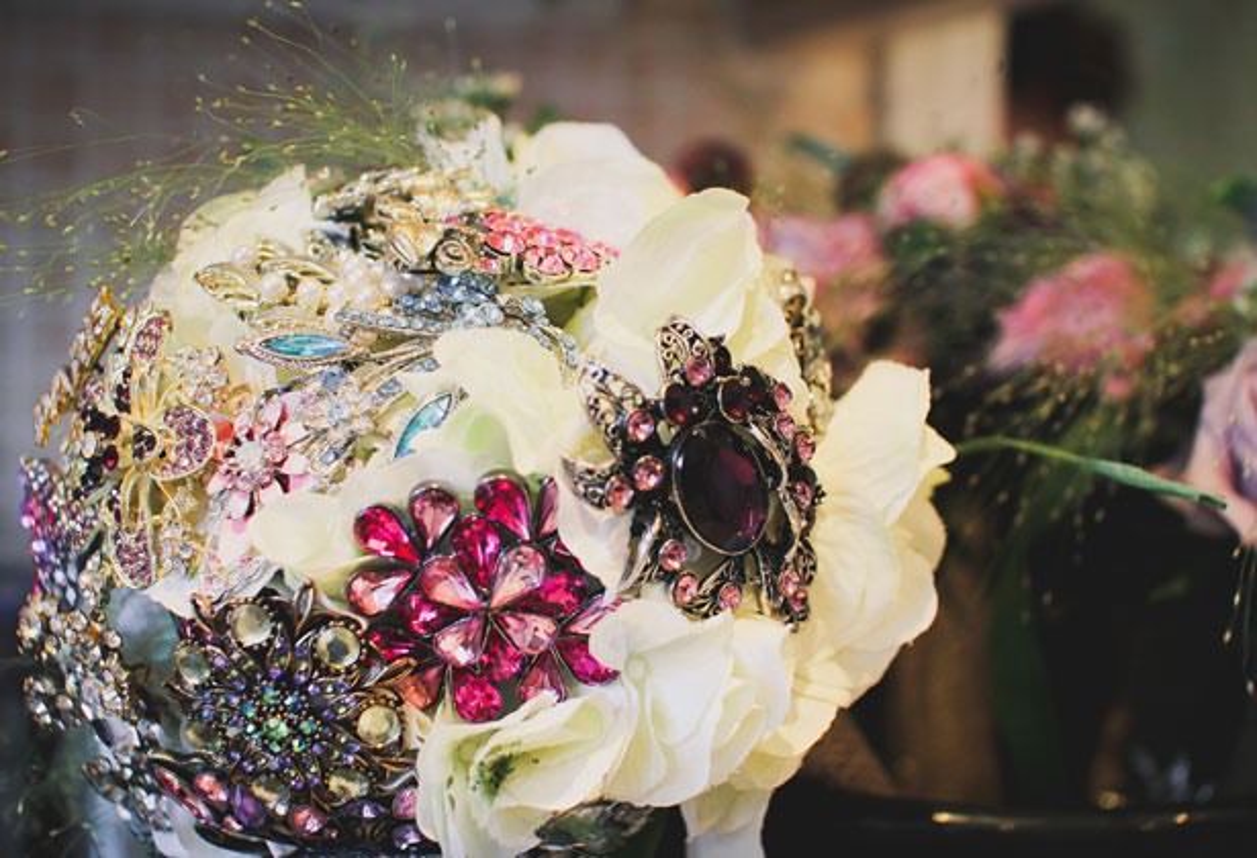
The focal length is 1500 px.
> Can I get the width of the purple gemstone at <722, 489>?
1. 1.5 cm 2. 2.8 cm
1. 1.5 cm
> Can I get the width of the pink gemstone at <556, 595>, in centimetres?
0.7 cm.
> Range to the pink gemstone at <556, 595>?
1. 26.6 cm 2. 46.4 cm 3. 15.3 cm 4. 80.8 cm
1. 26.6 cm
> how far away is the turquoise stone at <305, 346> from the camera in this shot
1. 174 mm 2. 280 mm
2. 280 mm
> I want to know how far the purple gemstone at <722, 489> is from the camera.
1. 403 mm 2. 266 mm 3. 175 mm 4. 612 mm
2. 266 mm
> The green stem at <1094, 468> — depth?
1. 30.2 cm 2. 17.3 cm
1. 30.2 cm
